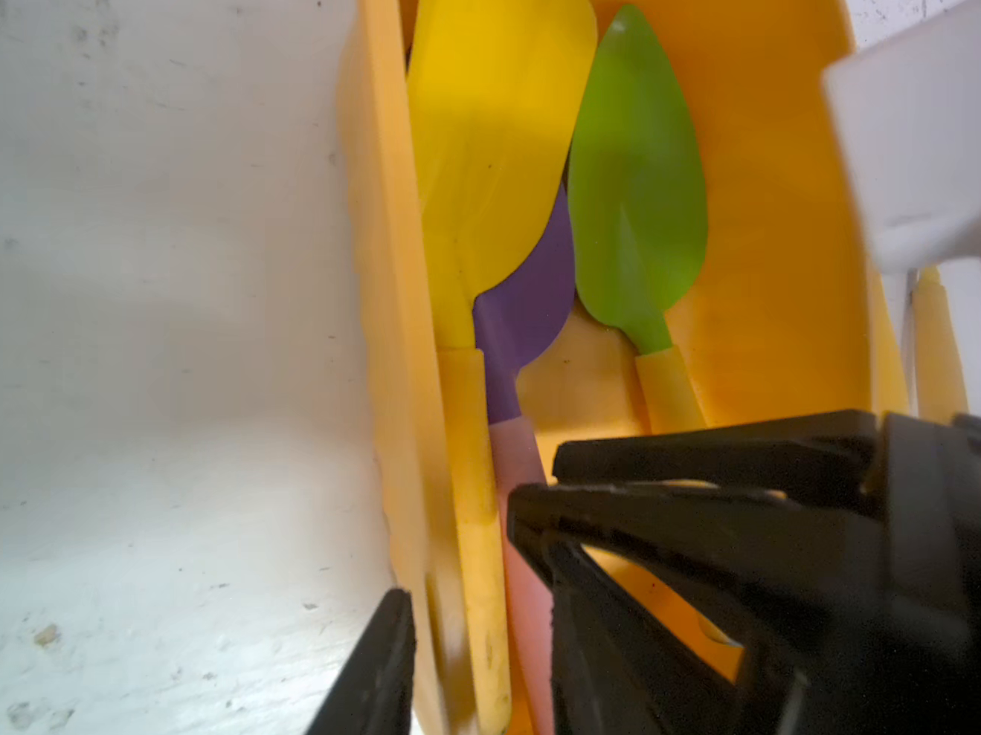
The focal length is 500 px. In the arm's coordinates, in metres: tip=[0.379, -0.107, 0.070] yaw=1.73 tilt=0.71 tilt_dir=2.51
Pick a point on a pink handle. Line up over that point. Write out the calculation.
Pink handle: at (515, 442)
Where the gripper would land: (383, 517)
Offset right in the image ≈ 0.036 m
Offset up in the image ≈ 0.020 m
Image right, in the arm's axes = (cos(yaw), sin(yaw)) = (cos(1.73), sin(1.73)) = (-0.159, 0.987)
Image up, in the arm's axes = (-sin(yaw), cos(yaw)) = (-0.987, -0.159)
Move = offset right · image right + offset up · image up = 0.036 · (-0.159, 0.987) + 0.020 · (-0.987, -0.159) = (-0.025, 0.032) m
Target = tip + move = (0.379, -0.107) + (-0.025, 0.032) = (0.354, -0.075) m
Length of the move = √((-0.025)² + 0.032²) = 0.041 m
Lined up before the move (within 0.02 m)? 0.041 ≥ 0.02, so no
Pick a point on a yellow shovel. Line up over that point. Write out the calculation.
Yellow shovel: at (505, 33)
Where the gripper would land: (383, 517)
Offset right in the image ≈ 0.030 m
Offset up in the image ≈ 0.134 m
Image right, in the arm's axes = (cos(yaw), sin(yaw)) = (cos(1.73), sin(1.73)) = (-0.159, 0.987)
Image up, in the arm's axes = (-sin(yaw), cos(yaw)) = (-0.987, -0.159)
Move = offset right · image right + offset up · image up = 0.030 · (-0.159, 0.987) + 0.134 · (-0.987, -0.159) = (-0.137, 0.008) m
Target = tip + move = (0.379, -0.107) + (-0.137, 0.008) = (0.242, -0.099) m
Length of the move = √((-0.137)² + 0.008²) = 0.137 m
Lined up before the move (within 0.02 m)? 0.137 ≥ 0.02, so no
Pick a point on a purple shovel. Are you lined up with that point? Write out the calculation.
Purple shovel: at (520, 312)
Where the gripper would land: (383, 517)
Offset right in the image ≈ 0.044 m
Offset up in the image ≈ 0.058 m
Image right, in the arm's axes = (cos(yaw), sin(yaw)) = (cos(1.73), sin(1.73)) = (-0.159, 0.987)
Image up, in the arm's axes = (-sin(yaw), cos(yaw)) = (-0.987, -0.159)
Move = offset right · image right + offset up · image up = 0.044 · (-0.159, 0.987) + 0.058 · (-0.987, -0.159) = (-0.064, 0.034) m
Target = tip + move = (0.379, -0.107) + (-0.064, 0.034) = (0.315, -0.073) m
Length of the move = √((-0.064)² + 0.034²) = 0.072 m
Lined up (within 0.02 m)? 0.072 ≥ 0.02, so no
